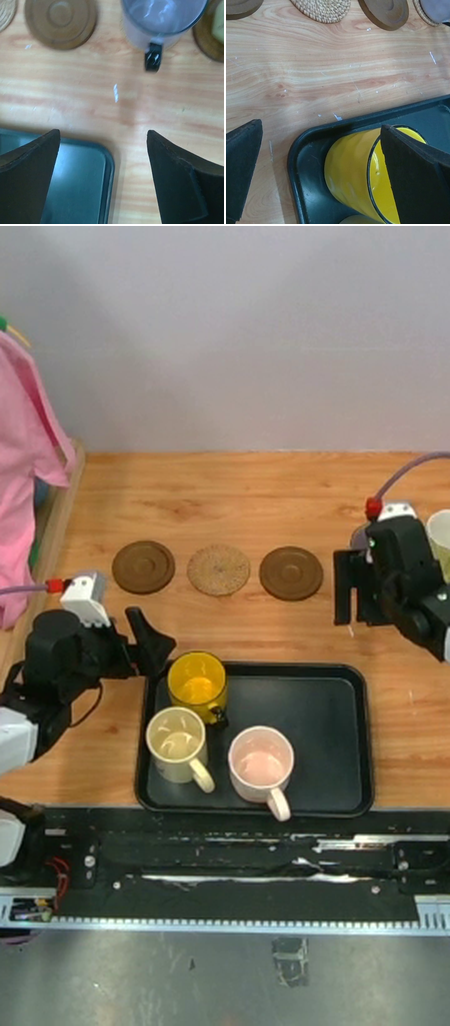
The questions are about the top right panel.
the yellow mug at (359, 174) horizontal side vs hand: right
